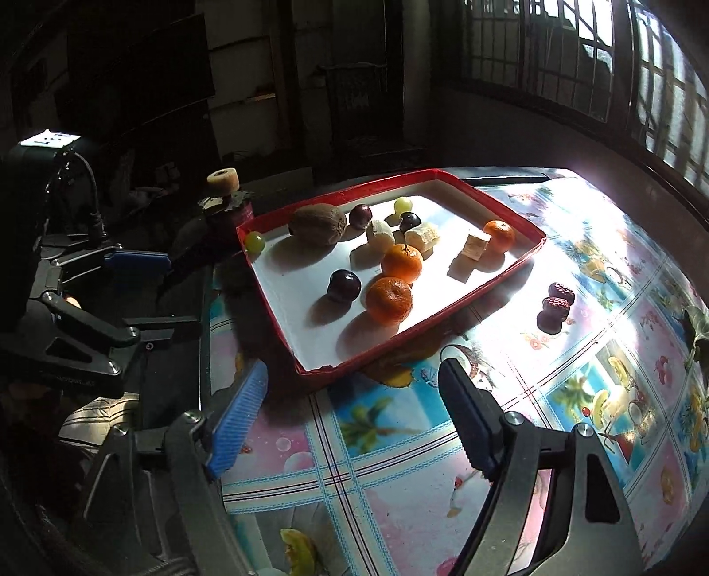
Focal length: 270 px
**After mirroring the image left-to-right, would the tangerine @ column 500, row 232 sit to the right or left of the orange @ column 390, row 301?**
left

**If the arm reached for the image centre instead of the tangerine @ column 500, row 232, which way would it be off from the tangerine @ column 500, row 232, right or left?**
left

